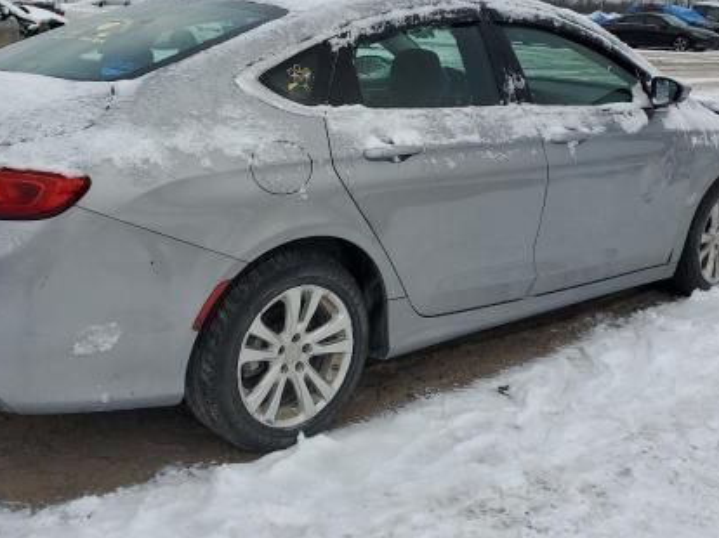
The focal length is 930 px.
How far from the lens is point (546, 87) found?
403cm

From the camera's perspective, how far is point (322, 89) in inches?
126

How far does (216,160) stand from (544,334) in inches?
85.7

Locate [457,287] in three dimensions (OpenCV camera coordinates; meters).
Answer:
(0.38, 0.07, 3.63)

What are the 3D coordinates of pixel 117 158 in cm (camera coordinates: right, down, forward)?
(-71, -32, 266)

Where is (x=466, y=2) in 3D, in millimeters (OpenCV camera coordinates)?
(431, -1079, 3766)

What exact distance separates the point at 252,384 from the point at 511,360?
1.41 meters

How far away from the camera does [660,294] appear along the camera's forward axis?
16.6 ft

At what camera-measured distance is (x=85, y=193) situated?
2589 mm

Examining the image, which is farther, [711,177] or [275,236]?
[711,177]

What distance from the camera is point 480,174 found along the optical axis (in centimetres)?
359

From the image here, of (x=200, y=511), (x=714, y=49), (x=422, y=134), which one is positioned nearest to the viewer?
(x=200, y=511)

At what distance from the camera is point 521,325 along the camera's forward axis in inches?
180

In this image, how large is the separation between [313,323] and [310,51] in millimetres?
953

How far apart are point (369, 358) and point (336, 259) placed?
858 mm

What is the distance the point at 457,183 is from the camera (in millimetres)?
3505

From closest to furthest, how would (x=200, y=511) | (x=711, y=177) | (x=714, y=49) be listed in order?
1. (x=200, y=511)
2. (x=711, y=177)
3. (x=714, y=49)

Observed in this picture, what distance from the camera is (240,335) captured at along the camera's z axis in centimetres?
297

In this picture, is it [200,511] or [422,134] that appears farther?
[422,134]

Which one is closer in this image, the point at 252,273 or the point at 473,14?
the point at 252,273

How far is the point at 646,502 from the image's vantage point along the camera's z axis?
302 cm

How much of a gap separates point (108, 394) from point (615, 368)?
220 centimetres

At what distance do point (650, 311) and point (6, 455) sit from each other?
3132mm
